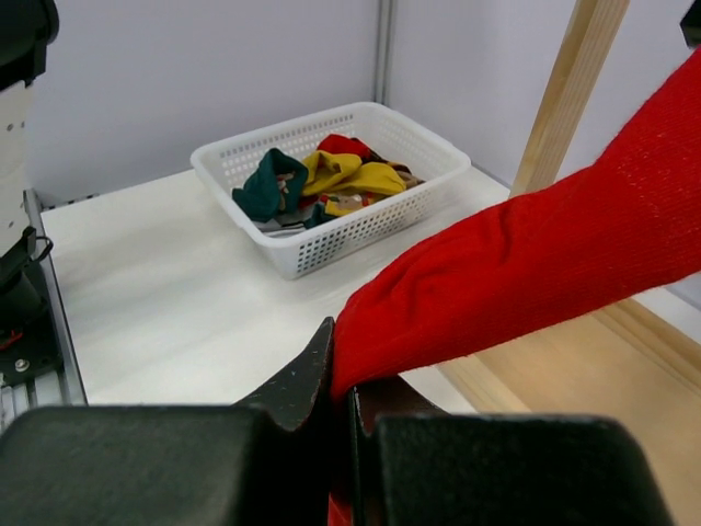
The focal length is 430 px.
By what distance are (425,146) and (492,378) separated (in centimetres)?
39.8

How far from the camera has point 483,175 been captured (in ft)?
2.593

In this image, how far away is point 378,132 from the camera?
76.0 centimetres

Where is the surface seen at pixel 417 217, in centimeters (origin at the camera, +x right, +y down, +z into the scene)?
(10.4, -7.6, 66.5)

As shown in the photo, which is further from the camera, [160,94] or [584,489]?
[160,94]

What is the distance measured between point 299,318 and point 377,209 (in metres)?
0.167

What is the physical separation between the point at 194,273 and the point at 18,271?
19.5cm

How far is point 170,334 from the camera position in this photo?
0.517 meters

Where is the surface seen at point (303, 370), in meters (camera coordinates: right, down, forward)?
(-0.011, 0.024, 0.098)

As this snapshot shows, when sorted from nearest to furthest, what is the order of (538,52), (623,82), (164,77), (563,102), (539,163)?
(563,102) → (539,163) → (623,82) → (538,52) → (164,77)

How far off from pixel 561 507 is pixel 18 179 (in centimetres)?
48.2

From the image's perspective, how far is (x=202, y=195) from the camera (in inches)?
28.45

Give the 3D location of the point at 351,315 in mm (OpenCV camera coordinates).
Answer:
(0, 12, 110)

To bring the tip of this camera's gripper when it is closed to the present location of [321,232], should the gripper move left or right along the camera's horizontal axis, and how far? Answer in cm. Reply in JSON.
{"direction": "left", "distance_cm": 3.0}

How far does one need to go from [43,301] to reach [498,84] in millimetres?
759

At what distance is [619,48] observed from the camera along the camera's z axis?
56.0 centimetres

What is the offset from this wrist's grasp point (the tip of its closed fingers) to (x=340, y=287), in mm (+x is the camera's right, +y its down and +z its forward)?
(-10, 8, 432)

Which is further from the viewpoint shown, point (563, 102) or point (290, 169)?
point (290, 169)

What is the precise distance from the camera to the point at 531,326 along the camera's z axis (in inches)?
3.27

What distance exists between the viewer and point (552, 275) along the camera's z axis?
7.9 centimetres

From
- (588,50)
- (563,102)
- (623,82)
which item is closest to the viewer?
(588,50)

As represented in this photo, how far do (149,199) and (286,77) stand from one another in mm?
370

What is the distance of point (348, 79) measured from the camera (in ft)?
3.085

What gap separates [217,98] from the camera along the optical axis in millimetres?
807

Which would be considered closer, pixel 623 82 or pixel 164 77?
pixel 623 82

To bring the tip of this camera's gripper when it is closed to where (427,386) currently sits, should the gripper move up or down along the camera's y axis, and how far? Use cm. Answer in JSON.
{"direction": "down", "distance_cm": 11.3}

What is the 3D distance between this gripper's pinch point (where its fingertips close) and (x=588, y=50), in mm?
317
